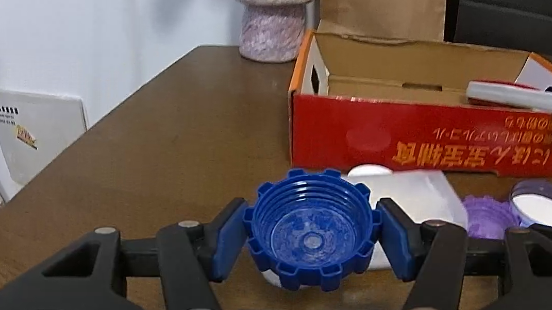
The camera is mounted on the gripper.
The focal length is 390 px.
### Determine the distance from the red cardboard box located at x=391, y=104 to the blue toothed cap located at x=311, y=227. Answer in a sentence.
In the real scene, the red cardboard box located at x=391, y=104 and the blue toothed cap located at x=311, y=227 are separated by 16.9 centimeters, point to point.

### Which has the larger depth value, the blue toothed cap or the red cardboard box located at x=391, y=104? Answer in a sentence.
Checking the blue toothed cap against the red cardboard box located at x=391, y=104, the farther from the camera turns out to be the red cardboard box.

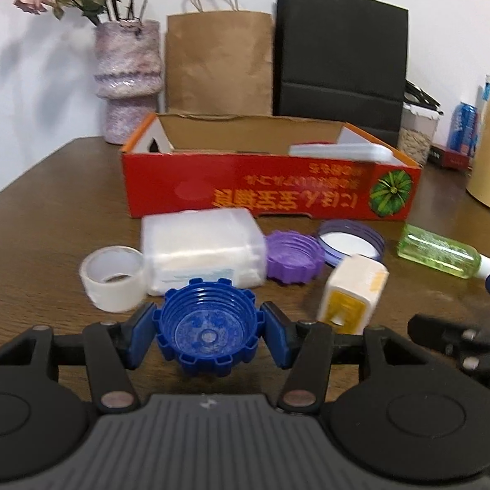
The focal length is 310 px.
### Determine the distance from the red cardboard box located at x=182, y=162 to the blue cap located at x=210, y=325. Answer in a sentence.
In the real scene, the red cardboard box located at x=182, y=162 and the blue cap located at x=210, y=325 are separated by 17.4 centimeters, point to point.

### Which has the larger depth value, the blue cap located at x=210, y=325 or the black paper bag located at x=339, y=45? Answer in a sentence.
Checking the blue cap located at x=210, y=325 against the black paper bag located at x=339, y=45, the farther from the camera turns out to be the black paper bag.

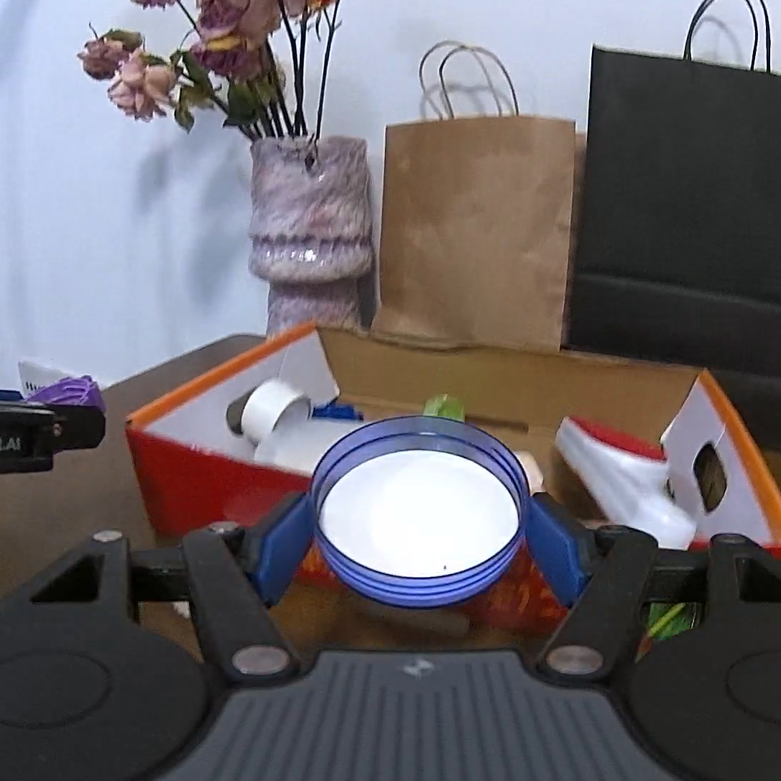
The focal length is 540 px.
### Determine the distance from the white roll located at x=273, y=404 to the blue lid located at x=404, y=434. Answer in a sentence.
In the real scene, the white roll located at x=273, y=404 and the blue lid located at x=404, y=434 are separated by 18.5 centimeters, point to point.

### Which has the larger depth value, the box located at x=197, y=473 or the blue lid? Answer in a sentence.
Checking the box located at x=197, y=473 against the blue lid, the farther from the camera turns out to be the box.

